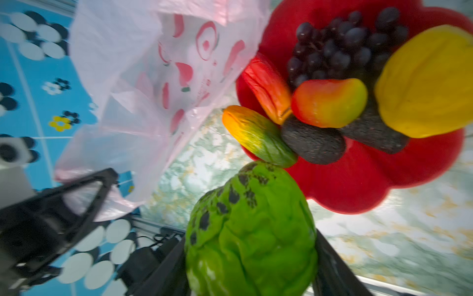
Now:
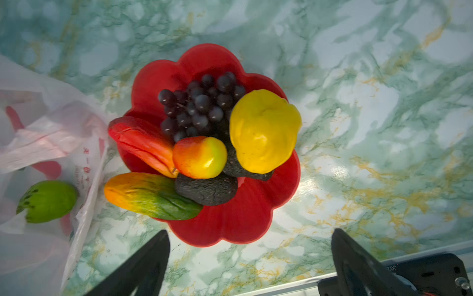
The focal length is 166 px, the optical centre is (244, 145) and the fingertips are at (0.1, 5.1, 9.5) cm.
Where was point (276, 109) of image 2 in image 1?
out of view
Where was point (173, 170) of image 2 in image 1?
[281, 114]
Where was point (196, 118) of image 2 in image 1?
[338, 56]
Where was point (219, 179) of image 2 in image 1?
[332, 135]
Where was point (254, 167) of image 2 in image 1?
[409, 124]
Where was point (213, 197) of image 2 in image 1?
[317, 153]
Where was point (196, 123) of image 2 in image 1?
[335, 64]
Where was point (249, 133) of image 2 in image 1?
[423, 79]
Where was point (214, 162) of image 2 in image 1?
[352, 107]
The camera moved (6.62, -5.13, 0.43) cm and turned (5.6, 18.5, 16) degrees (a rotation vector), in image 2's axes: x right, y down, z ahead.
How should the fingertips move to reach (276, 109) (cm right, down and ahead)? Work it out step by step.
Same point in image 1: out of view, so can't triangulate
Depth ≈ 14.4 cm
Right of the camera ≈ 2.8 cm
Down from the camera ≈ -2.9 cm
From the fingertips = (right, down, depth) - fingertips = (2.8, -2.9, 14.4) - (0.1, 5.1, 9.5) = (2.7, -8.0, 4.9) cm
Is that point where the fingertips would close? no
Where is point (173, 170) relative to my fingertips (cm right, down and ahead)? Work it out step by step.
Same point in image 1: (281, 114)
Lens distortion: small
Corrected for the turn = (281, 114) rotated by (-5.6, -18.5, -16) degrees = (220, 129)
Shift in x = 220 - 173 = 47 px
Pixels from centre = 220 - 244 = -24 px
Depth = (focal length × move right - pixels from centre × move ahead) / shift = (166 × 6.62 - (-24) × 0.43) / 47 = (1098.92 - (-10.32)) / 47 = 1109.24 / 47 = 23.6 cm
Right of the camera ≈ -10.3 cm
Down from the camera ≈ 3.3 cm
From the fingertips = (right, down, depth) - fingertips = (-10.3, 3.3, 23.6) - (0.1, 5.1, 9.5) = (-10.4, -1.8, 14.1) cm
Is that point where the fingertips would close? no
